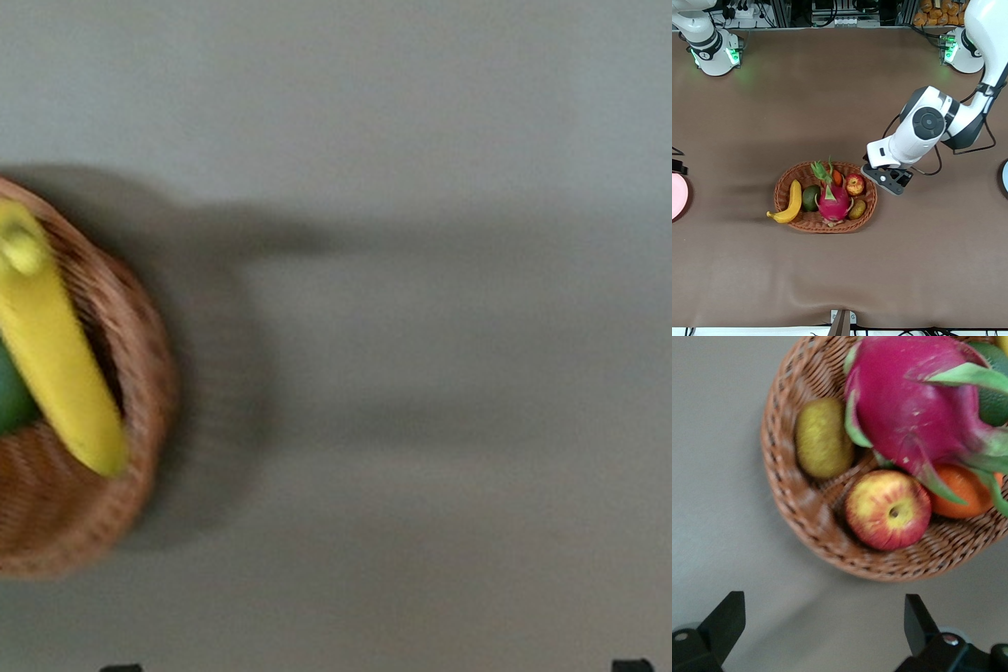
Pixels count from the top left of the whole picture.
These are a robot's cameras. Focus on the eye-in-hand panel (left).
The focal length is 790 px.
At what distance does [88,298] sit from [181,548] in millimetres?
183

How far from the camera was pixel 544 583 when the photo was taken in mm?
443

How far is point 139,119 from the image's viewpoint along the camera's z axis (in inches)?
18.79

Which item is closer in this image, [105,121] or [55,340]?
[55,340]

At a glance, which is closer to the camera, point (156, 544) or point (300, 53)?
point (300, 53)

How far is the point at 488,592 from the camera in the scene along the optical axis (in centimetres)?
45.7

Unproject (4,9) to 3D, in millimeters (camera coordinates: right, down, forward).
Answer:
(-189, -188, 495)

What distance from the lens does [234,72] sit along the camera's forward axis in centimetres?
45.1

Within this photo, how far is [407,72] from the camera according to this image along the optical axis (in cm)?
41.7

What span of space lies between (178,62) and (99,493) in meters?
0.260

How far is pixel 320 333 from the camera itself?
1.522 ft

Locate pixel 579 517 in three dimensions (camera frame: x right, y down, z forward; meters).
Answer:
(0.137, 0.103, 0.429)

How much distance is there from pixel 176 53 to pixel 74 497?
0.277m

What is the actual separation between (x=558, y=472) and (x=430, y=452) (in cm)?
7.5

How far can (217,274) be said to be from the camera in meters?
0.480

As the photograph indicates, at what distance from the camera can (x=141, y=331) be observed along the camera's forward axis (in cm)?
44.4

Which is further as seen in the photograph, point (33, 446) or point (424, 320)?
point (33, 446)
